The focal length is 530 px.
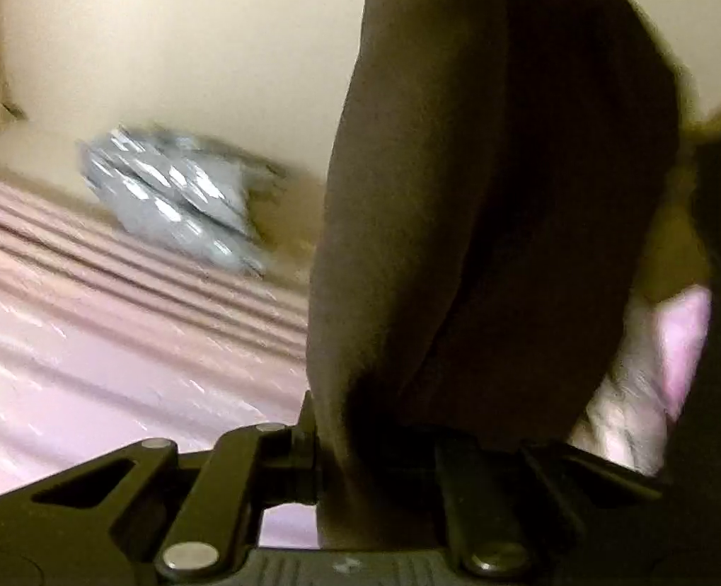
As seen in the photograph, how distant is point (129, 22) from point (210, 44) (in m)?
0.274

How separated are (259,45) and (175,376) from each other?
1047mm

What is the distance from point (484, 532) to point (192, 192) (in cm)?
161.0

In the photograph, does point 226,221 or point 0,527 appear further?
point 226,221

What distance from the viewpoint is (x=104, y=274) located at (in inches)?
62.29

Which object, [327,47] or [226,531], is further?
[327,47]

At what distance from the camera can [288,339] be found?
1774 mm

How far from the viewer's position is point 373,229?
10.1 centimetres

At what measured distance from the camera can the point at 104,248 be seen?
5.275 ft

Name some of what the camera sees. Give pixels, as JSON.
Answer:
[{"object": "dark brown garment", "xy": [485, 194]}]

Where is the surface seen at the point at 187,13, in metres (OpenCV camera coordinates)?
(-0.495, -0.802, 1.304)

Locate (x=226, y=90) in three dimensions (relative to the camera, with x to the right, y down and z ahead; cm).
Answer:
(-42.1, -63.8, 154.7)

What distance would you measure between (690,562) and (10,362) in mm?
1720

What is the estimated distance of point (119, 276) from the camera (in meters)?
1.602

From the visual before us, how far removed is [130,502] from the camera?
6.8cm

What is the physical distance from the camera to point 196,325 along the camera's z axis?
166.1 centimetres

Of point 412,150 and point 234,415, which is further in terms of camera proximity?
point 234,415

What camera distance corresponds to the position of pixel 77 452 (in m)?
1.356
